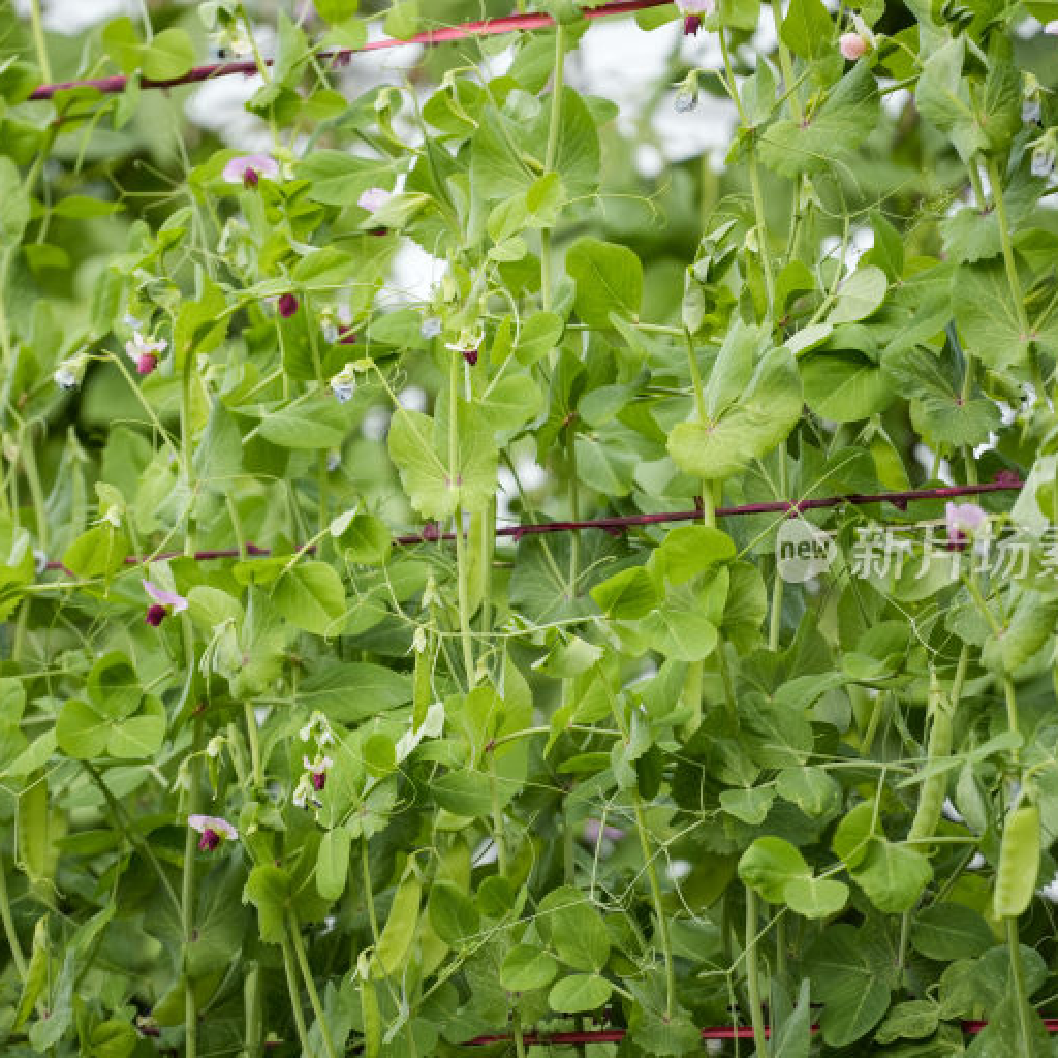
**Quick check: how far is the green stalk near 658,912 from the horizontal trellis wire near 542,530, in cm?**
Somewhere around 23.4 cm.

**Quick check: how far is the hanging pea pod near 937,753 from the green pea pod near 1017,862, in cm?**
Somewhere around 10.5 cm.

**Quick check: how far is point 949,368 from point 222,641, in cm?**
Somewhere around 40.4 cm.

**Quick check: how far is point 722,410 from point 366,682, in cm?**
Somewhere around 25.4 cm.

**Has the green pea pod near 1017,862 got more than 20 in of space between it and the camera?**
yes

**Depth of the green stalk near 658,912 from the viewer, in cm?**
Around 125.6 cm.

